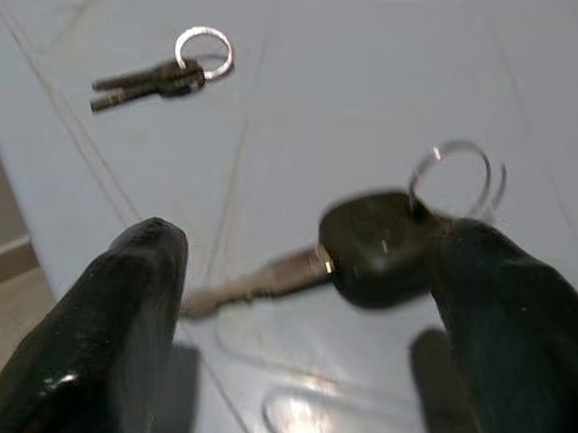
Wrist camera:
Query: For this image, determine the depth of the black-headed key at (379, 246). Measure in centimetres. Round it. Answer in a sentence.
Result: From the lens, the black-headed key at (379, 246) is about 13 cm away.
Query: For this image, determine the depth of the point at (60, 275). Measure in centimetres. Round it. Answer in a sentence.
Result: From the lens, the point at (60, 275) is about 14 cm away.
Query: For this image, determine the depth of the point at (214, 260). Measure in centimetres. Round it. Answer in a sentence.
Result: From the lens, the point at (214, 260) is about 14 cm away.
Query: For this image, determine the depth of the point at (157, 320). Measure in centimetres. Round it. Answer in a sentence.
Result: From the lens, the point at (157, 320) is about 8 cm away.
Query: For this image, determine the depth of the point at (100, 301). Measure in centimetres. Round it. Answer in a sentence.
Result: From the lens, the point at (100, 301) is about 7 cm away.
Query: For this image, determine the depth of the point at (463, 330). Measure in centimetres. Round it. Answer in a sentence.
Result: From the lens, the point at (463, 330) is about 9 cm away.
